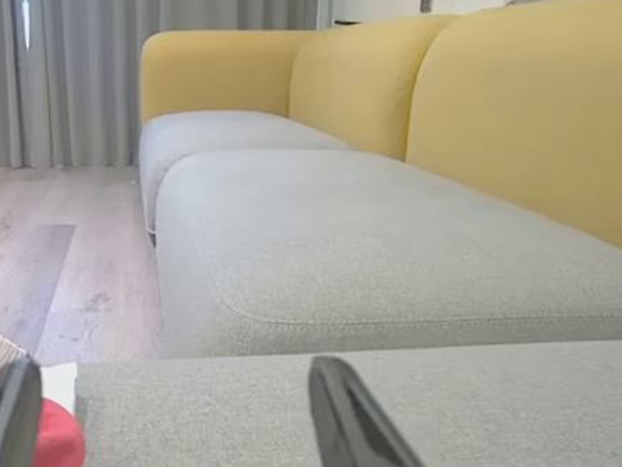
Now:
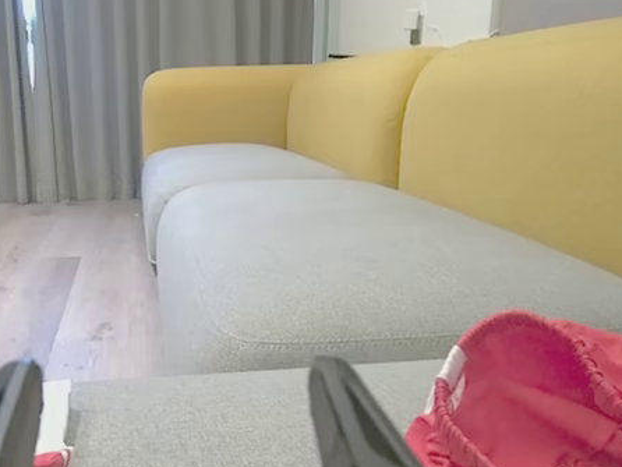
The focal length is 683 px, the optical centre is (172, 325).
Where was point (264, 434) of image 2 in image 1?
[293, 431]
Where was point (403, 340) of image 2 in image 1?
[424, 323]
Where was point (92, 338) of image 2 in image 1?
[88, 308]
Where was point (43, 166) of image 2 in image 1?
[38, 130]
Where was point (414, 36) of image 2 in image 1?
[425, 4]
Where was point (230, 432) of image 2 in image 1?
[256, 428]
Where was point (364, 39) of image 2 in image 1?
[371, 5]
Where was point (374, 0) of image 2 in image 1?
out of view
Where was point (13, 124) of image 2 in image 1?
[7, 86]
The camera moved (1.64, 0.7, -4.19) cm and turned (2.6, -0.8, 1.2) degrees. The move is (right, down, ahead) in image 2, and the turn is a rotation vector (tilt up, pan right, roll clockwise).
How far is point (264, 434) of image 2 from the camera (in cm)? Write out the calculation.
Match in image 1: (293, 431)
Lens distortion: small
Without the rotation = (293, 431) rotated by (-2.6, 0.8, -1.2) degrees = (306, 461)
Shift in x = 306 - 264 = 42 px
Pixels from centre = 306 - 172 = 134 px
Depth = (focal length * move right - pixels from centre * move ahead) / shift = (683 * 1.64 - 134 * (-4.19)) / 42 = (1120.12 - (-561.46)) / 42 = 1681.58 / 42 = 40.0 cm
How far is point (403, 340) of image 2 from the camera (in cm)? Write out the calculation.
Match in image 1: (424, 323)
Lens distortion: small
Without the rotation = (424, 323) rotated by (-2.6, 0.8, -1.2) degrees = (435, 349)
Shift in x = 435 - 403 = 32 px
Pixels from centre = 435 - 172 = 263 px
Depth = (focal length * move right - pixels from centre * move ahead) / shift = (683 * 1.64 - 263 * (-4.19)) / 32 = (1120.12 - (-1101.97)) / 32 = 2222.09 / 32 = 69.4 cm
